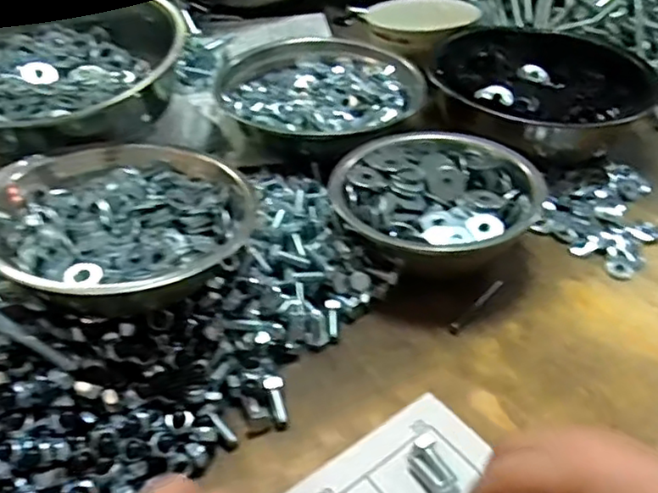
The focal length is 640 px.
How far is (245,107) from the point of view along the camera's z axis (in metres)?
0.672

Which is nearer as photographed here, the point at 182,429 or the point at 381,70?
the point at 182,429

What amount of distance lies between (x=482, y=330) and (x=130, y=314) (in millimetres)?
266

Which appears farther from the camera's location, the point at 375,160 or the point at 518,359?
the point at 375,160

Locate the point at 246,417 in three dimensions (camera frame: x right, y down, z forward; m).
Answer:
(-0.057, 0.117, 0.435)

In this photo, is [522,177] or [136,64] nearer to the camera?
[522,177]

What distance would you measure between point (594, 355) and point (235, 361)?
272mm

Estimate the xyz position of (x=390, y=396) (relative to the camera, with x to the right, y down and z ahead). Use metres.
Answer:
(0.044, 0.108, 0.461)

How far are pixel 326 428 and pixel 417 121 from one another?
16.93 inches

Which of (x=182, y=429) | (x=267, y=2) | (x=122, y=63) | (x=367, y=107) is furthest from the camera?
(x=267, y=2)

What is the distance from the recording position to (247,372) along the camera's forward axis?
449 millimetres

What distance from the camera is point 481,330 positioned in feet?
1.650

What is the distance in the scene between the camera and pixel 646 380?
0.471 meters

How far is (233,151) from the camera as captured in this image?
0.699 m

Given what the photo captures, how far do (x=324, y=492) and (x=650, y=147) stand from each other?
57.1cm

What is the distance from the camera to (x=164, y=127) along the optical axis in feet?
2.019

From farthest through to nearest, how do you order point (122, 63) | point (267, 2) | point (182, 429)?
point (267, 2)
point (122, 63)
point (182, 429)

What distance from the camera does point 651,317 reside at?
520 millimetres

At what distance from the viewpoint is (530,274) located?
55.8cm

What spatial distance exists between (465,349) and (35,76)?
0.444m

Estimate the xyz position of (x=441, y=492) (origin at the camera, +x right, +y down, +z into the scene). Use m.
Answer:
(0.067, 0.148, 0.383)

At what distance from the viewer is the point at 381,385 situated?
466 mm

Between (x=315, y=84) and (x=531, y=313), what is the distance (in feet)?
1.242
